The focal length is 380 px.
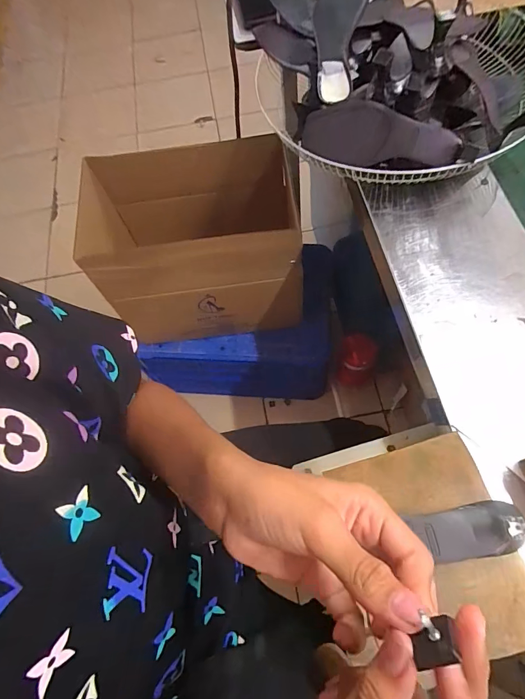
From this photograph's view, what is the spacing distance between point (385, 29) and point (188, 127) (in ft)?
5.458

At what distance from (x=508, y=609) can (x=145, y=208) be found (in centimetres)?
104.1

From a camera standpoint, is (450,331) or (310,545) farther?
(450,331)

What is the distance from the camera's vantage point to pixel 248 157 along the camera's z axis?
2.979 feet

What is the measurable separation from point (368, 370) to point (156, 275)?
0.683m

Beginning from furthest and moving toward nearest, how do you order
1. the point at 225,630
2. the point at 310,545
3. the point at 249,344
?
the point at 249,344
the point at 225,630
the point at 310,545

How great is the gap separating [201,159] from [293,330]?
47.4 cm

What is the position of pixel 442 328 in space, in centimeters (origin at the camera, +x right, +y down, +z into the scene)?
(22.8, -2.6, 47.9)

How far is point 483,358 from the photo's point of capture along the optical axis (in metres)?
0.459

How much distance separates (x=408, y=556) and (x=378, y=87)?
52.8 cm

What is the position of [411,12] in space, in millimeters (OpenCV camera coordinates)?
(236, -530, 615)

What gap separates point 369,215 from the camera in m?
0.585

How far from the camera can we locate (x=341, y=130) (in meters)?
0.511

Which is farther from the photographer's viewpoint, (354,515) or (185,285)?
(185,285)

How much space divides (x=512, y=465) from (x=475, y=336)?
158mm

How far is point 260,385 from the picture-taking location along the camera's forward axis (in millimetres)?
1133

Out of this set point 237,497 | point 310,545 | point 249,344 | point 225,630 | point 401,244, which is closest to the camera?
point 310,545

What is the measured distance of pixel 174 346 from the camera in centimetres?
105.4

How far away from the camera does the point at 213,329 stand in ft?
3.392

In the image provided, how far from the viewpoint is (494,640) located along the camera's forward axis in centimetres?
31.9

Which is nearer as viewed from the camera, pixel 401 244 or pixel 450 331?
pixel 450 331

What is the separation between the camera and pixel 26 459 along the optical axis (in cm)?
22.1

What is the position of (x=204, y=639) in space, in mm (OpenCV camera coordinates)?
(-62, 308, 398)
